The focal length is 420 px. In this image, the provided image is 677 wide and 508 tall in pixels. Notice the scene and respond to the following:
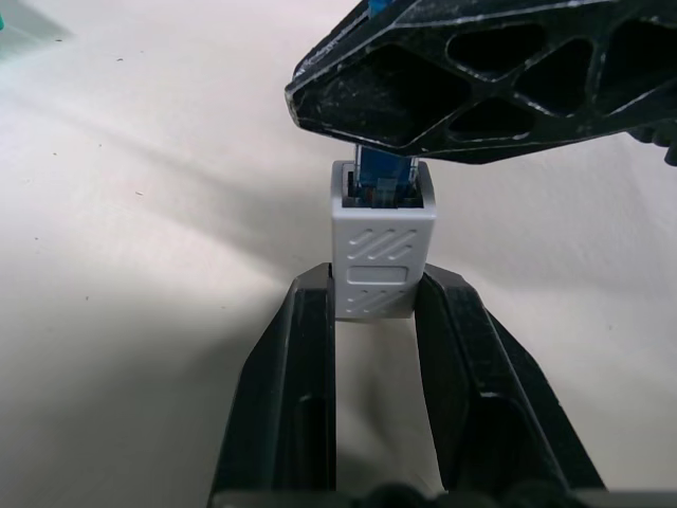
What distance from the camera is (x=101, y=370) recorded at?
91mm

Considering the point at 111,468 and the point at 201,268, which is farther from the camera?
the point at 201,268

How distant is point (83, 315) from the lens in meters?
0.10

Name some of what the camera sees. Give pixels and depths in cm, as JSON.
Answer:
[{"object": "white coupler", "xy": [379, 251], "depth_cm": 8.3}]

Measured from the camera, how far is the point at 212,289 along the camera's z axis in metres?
0.11

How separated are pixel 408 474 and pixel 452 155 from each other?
6.2cm

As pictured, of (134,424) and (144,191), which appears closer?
(134,424)

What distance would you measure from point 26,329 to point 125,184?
0.05 meters

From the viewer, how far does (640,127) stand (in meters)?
0.06

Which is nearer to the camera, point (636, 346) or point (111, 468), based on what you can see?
point (111, 468)

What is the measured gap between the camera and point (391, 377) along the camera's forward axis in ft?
0.31

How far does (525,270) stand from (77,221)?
0.421 ft

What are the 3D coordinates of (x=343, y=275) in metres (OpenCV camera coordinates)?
(0.001, 0.004, 0.089)

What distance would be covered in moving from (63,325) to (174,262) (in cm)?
2.9

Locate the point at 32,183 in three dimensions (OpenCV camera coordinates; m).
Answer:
(-0.089, -0.021, 0.120)

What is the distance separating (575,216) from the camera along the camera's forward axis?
145 millimetres

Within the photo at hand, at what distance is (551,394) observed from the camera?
0.200ft

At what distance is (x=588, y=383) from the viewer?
9.9 centimetres
